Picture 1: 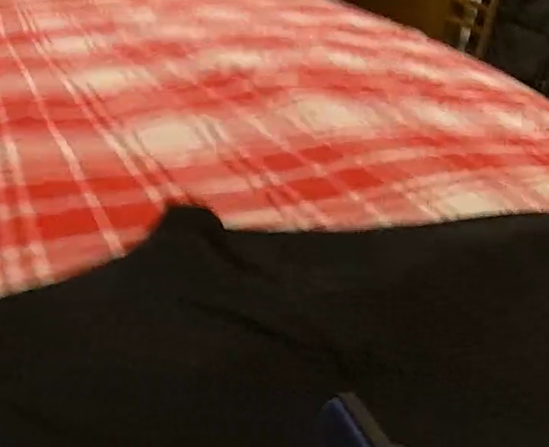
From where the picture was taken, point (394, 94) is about 20.9 inches away.
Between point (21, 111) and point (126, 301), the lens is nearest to point (126, 301).
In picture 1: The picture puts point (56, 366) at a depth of 5.7 inches.
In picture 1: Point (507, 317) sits 9.2 inches from the camera.
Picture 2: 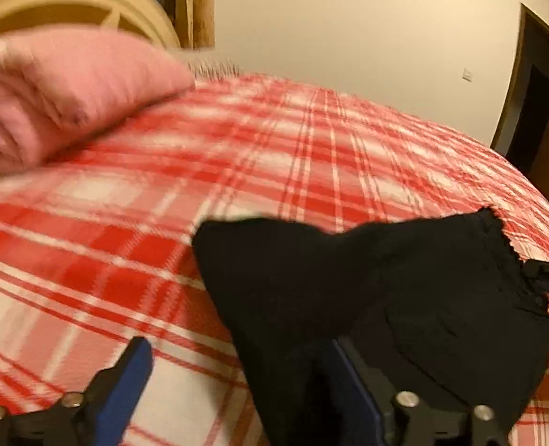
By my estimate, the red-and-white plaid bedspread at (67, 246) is 7.4 inches from the camera.
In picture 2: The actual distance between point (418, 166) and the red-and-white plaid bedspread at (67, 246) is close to 22.7 inches.
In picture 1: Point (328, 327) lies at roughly 7.6 inches from the camera.
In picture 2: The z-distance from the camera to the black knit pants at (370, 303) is 6.3 inches.
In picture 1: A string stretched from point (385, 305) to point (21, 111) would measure 13.1 inches.
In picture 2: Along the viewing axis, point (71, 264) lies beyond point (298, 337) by 1.7 inches.
